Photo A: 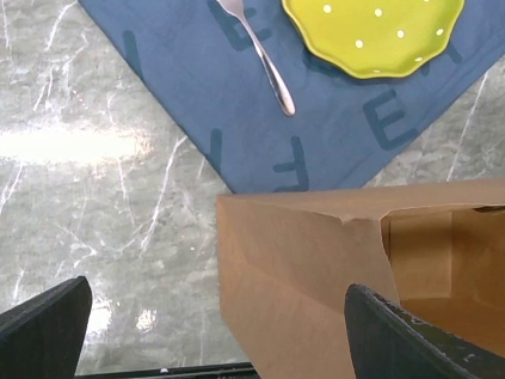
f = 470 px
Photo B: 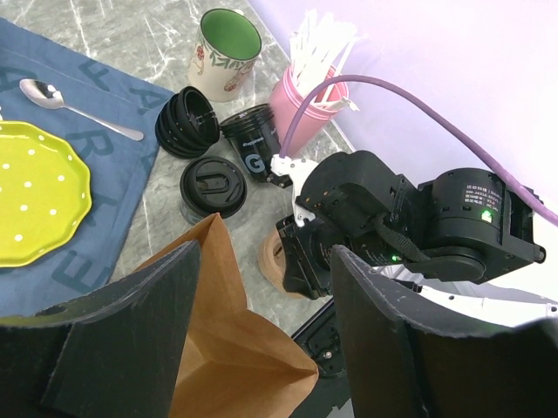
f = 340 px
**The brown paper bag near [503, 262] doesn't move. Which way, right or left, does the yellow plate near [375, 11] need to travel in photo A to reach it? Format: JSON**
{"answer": "right"}

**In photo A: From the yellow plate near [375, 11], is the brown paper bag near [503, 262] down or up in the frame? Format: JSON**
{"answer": "down"}

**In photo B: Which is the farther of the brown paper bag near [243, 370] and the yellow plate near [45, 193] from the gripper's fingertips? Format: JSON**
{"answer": "yellow plate"}

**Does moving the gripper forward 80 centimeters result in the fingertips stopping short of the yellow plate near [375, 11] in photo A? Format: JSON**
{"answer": false}

